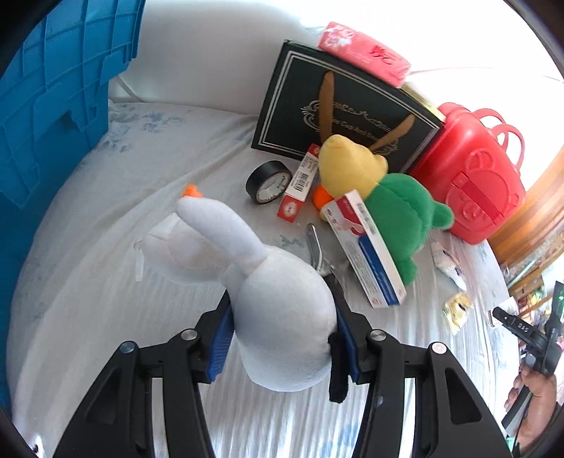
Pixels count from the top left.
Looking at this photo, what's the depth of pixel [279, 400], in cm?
Around 15.3 cm
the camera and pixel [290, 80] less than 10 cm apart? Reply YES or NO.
NO
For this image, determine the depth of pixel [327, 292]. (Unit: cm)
Around 9.7 cm
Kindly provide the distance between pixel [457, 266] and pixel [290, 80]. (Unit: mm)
Around 414 mm
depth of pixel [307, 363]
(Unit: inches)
Around 3.2 in
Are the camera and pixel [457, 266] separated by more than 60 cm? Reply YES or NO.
NO
